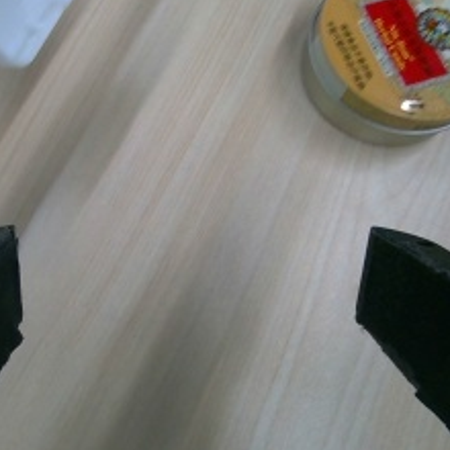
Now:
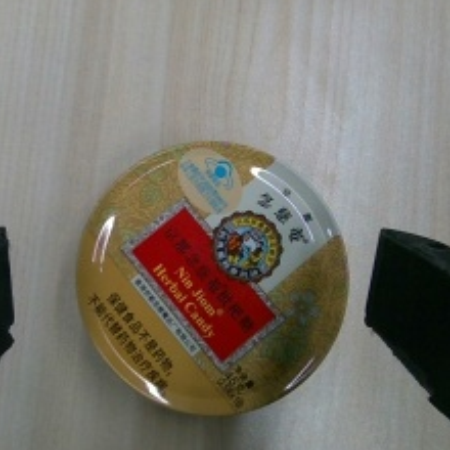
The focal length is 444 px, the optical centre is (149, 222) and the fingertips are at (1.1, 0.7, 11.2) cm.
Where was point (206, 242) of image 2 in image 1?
[413, 17]
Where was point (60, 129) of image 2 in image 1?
out of view
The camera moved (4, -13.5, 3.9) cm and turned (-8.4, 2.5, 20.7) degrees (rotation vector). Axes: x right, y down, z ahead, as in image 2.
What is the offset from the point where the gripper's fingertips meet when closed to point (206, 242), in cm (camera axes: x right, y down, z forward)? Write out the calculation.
Match in image 1: (413, 17)
Lens distortion: small
Corrected for the turn = (413, 17) rotated by (8.4, -2.5, -20.7) degrees = (305, -148)
Disparity in y = -148 − 242 = -390 px
Pixels from centre = -148 − 222 = -370 px
Depth = (focal length × move down − pixels from centre × move ahead) ÷ disparity = (444 × (-13.5) − (-370) × 3.9) ÷ (-390) = (-5994 − (-1443)) ÷ (-390) = -4551 ÷ (-390) = 11.7 cm
Right of the camera = (x − centre x) × depth ÷ focal length = (206 − 149) × 11.7 ÷ 444 = 1.5 cm
Down from the camera = (y − centre y) × depth ÷ focal length = (242 − 222) × 11.7 ÷ 444 = 0.5 cm
Offset = (right, down, depth) − fingertips = (1.5, 0.5, 11.7) − (1.1, 0.7, 11.2) = (0.4, -0.2, 0.5) cm
If I closed now, would that point be between the fingertips? yes
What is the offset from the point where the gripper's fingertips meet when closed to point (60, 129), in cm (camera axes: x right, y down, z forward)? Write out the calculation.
Match in image 1: out of view, so can't triangulate
Estimated depth ≈ 14.2 cm
Right of the camera = (x − centre x) × depth ÷ focal length = (60 − 149) × 14.2 ÷ 444 = -2.8 cm
Down from the camera = (y − centre y) × depth ÷ focal length = (129 − 222) × 14.2 ÷ 444 = -3.0 cm
Offset = (right, down, depth) − fingertips = (-2.8, -3.0, 14.2) − (1.1, 0.7, 11.2) = (-3.9, -3.7, 3.0) cm
If I closed now, would that point be between the fingertips? no
